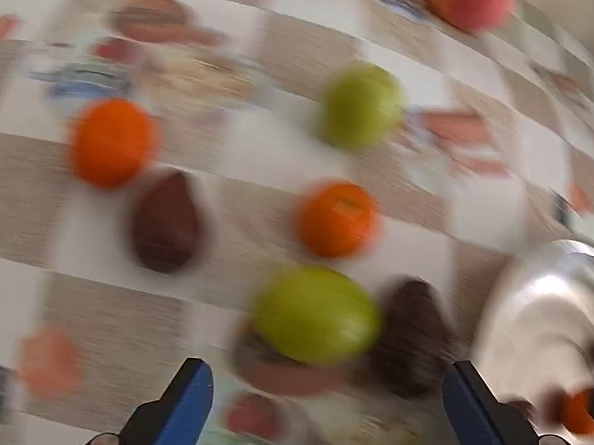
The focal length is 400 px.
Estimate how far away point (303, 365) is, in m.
0.171
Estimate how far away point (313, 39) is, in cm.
22.2
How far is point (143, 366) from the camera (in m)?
0.146
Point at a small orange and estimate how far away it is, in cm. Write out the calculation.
Location: (337, 221)
Endpoints: (300, 238), (374, 201)
Apparent span = √((374 - 300)² + (238 - 201)²) = 83 px
Real span ≈ 3.6 cm
Depth = focal length × real span / apparent span = 400 × 3.6 / 83 = 17.3 cm
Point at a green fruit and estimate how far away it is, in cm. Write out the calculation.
Location: (316, 315)
Endpoints: (269, 281), (362, 351)
Apparent span = √((362 - 269)² + (351 - 281)²) = 116 px
Real span ≈ 4.5 cm
Depth = focal length × real span / apparent span = 400 × 4.5 / 116 = 15.5 cm
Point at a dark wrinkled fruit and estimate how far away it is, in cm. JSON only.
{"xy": [412, 355], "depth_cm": 15.9}
